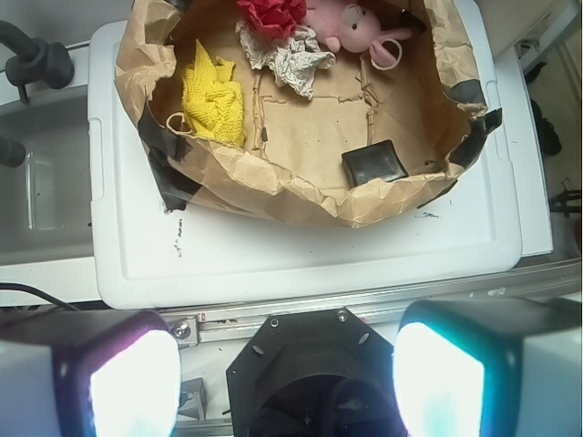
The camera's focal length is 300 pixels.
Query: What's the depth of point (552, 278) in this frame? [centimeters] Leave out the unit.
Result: 28
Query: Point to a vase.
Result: Vase not visible
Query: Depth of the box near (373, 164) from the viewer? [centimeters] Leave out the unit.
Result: 26
